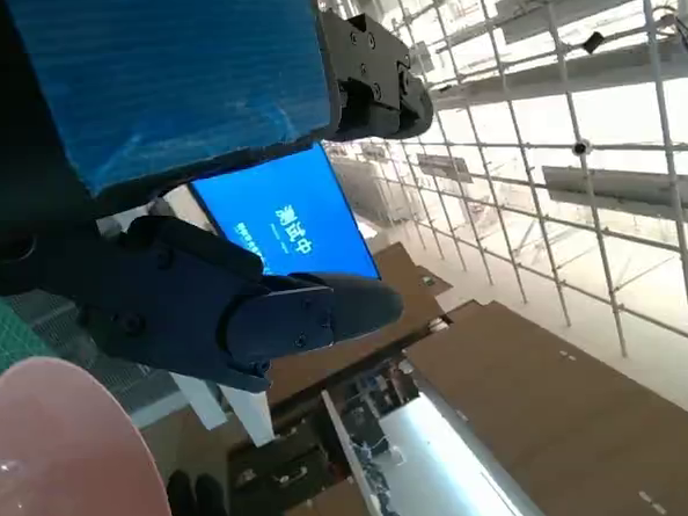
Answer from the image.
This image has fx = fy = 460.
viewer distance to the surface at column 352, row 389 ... 11.8 ft
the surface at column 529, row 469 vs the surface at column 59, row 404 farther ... the surface at column 529, row 469
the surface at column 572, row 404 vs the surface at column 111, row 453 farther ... the surface at column 572, row 404
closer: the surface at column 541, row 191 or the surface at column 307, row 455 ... the surface at column 307, row 455
